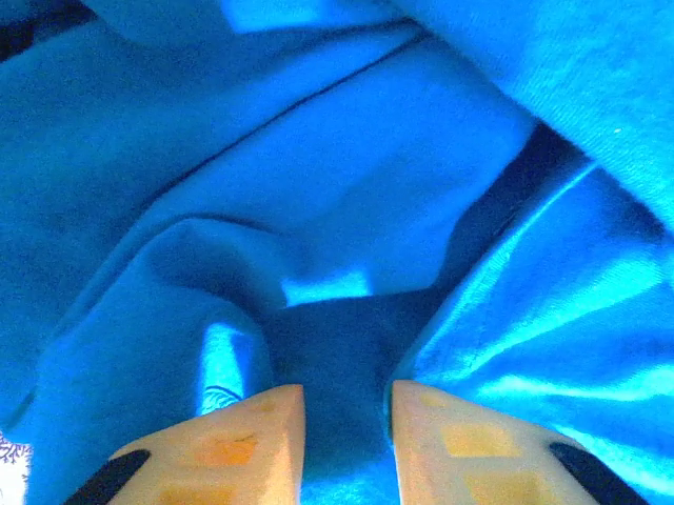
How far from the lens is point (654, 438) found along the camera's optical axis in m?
0.101

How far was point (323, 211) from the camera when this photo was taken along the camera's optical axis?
0.302 ft

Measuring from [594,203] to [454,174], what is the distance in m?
0.033

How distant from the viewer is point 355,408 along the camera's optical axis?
0.320 feet

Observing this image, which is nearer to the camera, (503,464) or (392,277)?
(503,464)

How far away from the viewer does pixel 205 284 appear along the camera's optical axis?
0.295ft

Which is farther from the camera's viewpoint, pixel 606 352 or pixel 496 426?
pixel 606 352

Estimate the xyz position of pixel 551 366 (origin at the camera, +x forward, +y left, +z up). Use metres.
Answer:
(0.096, -0.050, -0.027)

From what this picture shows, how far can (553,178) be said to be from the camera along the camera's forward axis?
0.086 metres

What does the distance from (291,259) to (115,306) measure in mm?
39

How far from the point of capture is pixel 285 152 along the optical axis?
8.7cm

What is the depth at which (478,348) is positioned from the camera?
9.1cm

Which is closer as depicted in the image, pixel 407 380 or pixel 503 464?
pixel 503 464

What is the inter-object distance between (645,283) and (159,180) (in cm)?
11.2

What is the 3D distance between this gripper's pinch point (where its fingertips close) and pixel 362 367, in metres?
0.009

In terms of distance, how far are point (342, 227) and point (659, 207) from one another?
0.061 meters

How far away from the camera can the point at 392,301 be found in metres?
0.096

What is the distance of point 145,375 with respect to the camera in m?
0.090

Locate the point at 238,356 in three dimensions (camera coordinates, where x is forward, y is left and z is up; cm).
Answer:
(9.5, 2.4, -2.4)

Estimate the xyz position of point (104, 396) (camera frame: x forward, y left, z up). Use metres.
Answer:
(0.089, 0.052, -0.031)

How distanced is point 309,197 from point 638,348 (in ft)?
0.282

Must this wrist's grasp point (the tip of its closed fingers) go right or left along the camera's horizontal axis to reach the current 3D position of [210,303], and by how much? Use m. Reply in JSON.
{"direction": "left", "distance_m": 0.030}

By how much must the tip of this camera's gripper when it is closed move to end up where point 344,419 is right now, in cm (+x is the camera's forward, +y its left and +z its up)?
(0.4, 0.1, -0.5)

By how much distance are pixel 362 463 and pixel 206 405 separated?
0.127 feet
